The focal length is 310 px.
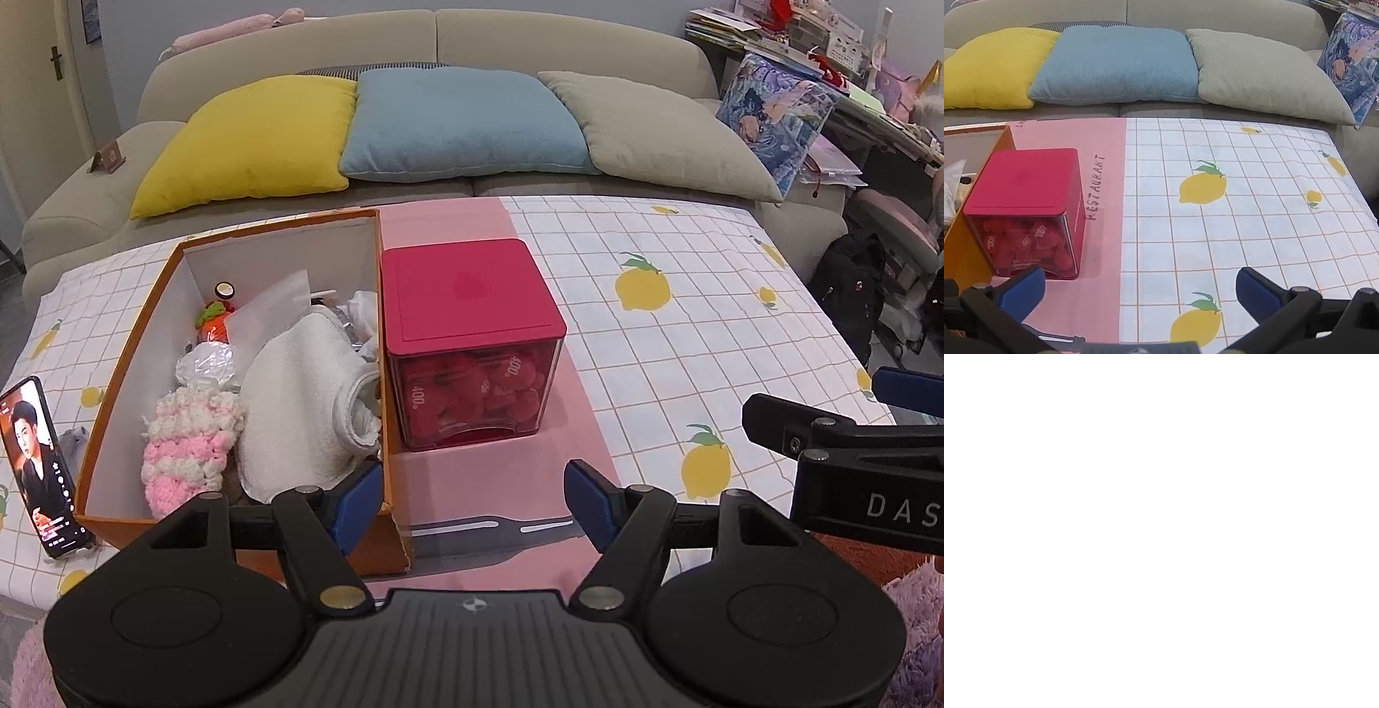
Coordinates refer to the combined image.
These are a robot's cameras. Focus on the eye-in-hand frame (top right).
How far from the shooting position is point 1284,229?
0.45 metres

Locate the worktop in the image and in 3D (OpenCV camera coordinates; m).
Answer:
(1249, 215), at (0.139, 0.059, 0.468)

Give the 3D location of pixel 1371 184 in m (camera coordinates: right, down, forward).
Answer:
(0.698, 0.012, 0.849)

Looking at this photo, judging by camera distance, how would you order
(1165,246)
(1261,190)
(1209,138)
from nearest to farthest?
(1165,246), (1261,190), (1209,138)

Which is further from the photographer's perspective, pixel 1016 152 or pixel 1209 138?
pixel 1209 138

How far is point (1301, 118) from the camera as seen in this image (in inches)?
29.41

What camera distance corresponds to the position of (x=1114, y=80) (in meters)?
0.70

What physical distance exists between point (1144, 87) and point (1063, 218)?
486 mm

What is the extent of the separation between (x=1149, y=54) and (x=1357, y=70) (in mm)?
637

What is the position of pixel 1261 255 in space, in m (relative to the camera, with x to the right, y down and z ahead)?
(0.141, 0.108, 0.406)

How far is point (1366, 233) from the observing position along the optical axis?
0.44 m

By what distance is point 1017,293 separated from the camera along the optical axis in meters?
0.10

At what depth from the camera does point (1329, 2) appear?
116.6cm

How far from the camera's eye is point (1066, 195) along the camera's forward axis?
0.31m

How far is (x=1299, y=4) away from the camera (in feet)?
4.12

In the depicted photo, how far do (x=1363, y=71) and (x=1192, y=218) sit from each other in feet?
2.48

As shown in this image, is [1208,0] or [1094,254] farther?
[1208,0]

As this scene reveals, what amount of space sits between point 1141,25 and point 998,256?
1.17 meters
